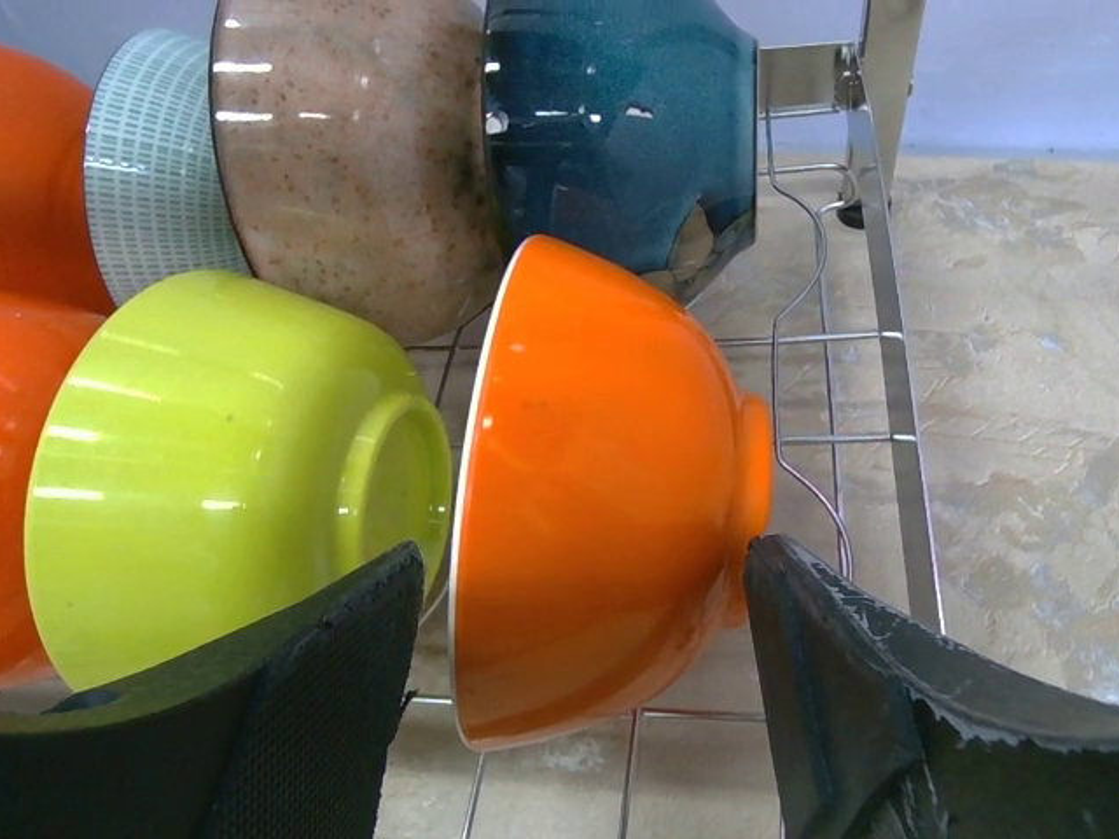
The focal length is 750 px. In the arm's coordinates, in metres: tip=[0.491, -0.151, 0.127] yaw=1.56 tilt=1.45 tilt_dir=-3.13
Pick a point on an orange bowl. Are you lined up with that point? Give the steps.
Orange bowl: at (616, 462)
Where the gripper would land, going straight down: (596, 553)
Gap right in the image ~ 0.008 m
Gap up in the image ~ 0.007 m
Image right, in the arm's axes = (cos(yaw), sin(yaw)) = (cos(1.56), sin(1.56)) = (0.011, 1.000)
Image up, in the arm's axes = (-sin(yaw), cos(yaw)) = (-1.000, 0.011)
Move = gap right * image right + gap up * image up = 0.008 * (0.011, 1.000) + 0.007 * (-1.000, 0.011) = (-0.007, 0.008) m
Goal = tip + move = (0.491, -0.151) + (-0.007, 0.008) = (0.484, -0.143) m
Distance to move = sqrt((-0.007)**2 + 0.008**2) = 0.011 m
Lined up (within 0.02 m)? 0.011 < 0.02, so yes
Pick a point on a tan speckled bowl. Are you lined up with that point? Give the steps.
Tan speckled bowl: at (348, 126)
Where the gripper would land, going straight down: (596, 553)
Gap right in the image ~ -0.062 m
Gap up in the image ~ 0.108 m
Image right, in the arm's axes = (cos(yaw), sin(yaw)) = (cos(1.56), sin(1.56)) = (0.011, 1.000)
Image up, in the arm's axes = (-sin(yaw), cos(yaw)) = (-1.000, 0.011)
Move = gap right * image right + gap up * image up = -0.062 * (0.011, 1.000) + 0.108 * (-1.000, 0.011) = (-0.109, -0.061) m
Goal = tip + move = (0.491, -0.151) + (-0.109, -0.061) = (0.382, -0.212) m
Distance to move = sqrt((-0.109)**2 + (-0.061)**2) = 0.125 m
Lined up (within 0.02 m)? 0.125 >= 0.02, so no
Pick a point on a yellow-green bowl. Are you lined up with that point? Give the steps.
Yellow-green bowl: at (240, 467)
Where the gripper would land, going straight down: (596, 553)
Gap right in the image ~ -0.066 m
Gap up in the image ~ 0.011 m
Image right, in the arm's axes = (cos(yaw), sin(yaw)) = (cos(1.56), sin(1.56)) = (0.011, 1.000)
Image up, in the arm's axes = (-sin(yaw), cos(yaw)) = (-1.000, 0.011)
Move = gap right * image right + gap up * image up = -0.066 * (0.011, 1.000) + 0.011 * (-1.000, 0.011) = (-0.012, -0.066) m
Goal = tip + move = (0.491, -0.151) + (-0.012, -0.066) = (0.479, -0.217) m
Distance to move = sqrt((-0.012)**2 + (-0.066)**2) = 0.067 m
Lined up (within 0.02 m)? 0.067 >= 0.02, so no
